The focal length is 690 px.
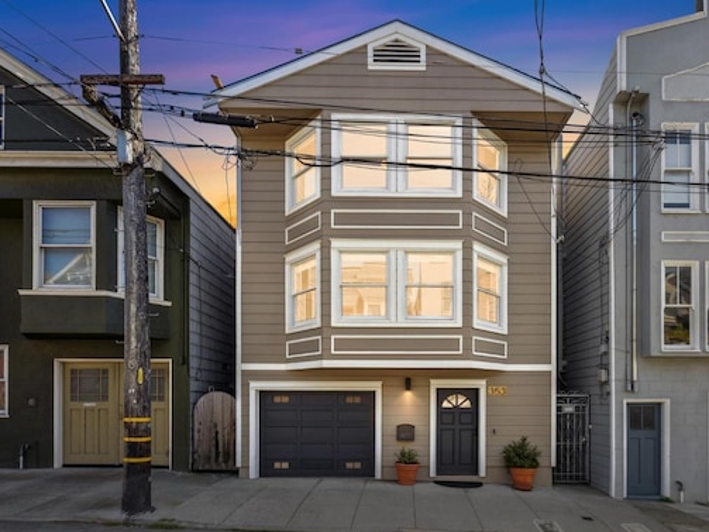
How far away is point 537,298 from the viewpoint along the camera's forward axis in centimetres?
1428

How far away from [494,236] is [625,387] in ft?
12.9

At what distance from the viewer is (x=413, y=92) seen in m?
13.7

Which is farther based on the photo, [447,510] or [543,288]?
[543,288]

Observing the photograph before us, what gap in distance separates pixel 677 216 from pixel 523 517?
6585mm

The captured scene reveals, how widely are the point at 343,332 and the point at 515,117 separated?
5.55 metres

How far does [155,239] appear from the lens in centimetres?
1515

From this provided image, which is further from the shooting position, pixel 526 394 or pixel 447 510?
pixel 526 394

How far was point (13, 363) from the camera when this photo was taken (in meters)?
14.8

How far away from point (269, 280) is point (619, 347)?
7.24 metres

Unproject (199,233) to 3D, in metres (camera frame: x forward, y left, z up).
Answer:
(16.17, 3.59, 0.76)

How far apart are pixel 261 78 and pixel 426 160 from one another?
3.66 metres

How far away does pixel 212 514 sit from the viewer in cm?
1098

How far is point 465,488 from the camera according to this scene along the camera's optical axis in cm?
1319

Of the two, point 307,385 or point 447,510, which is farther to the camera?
point 307,385

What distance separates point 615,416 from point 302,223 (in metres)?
7.28

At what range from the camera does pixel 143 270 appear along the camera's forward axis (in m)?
10.9

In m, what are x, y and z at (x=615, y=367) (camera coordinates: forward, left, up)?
(13.34, -5.16, -2.01)

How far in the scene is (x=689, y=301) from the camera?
43.3 feet

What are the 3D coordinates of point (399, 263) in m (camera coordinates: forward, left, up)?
(13.34, -0.88, 0.06)

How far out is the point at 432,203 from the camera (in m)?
13.4
